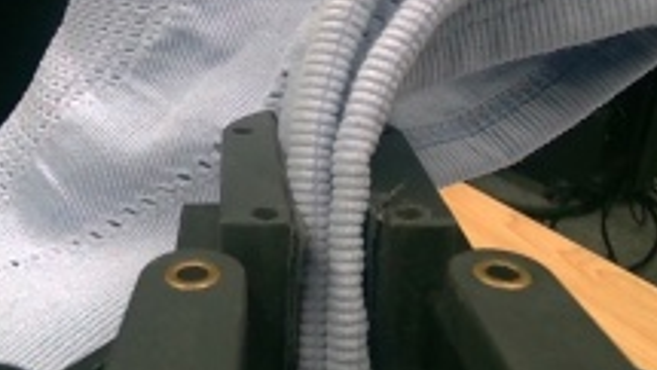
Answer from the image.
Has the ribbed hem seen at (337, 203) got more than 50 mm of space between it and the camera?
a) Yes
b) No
a) Yes

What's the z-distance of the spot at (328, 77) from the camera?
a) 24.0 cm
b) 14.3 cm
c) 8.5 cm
c) 8.5 cm

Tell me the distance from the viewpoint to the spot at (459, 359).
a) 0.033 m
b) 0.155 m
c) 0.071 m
c) 0.071 m

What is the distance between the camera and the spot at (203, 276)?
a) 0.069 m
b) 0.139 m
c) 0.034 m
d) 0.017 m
a) 0.069 m

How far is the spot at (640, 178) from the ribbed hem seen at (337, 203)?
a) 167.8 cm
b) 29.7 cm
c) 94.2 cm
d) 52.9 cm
a) 167.8 cm

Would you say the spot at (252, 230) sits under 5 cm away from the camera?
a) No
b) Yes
a) No

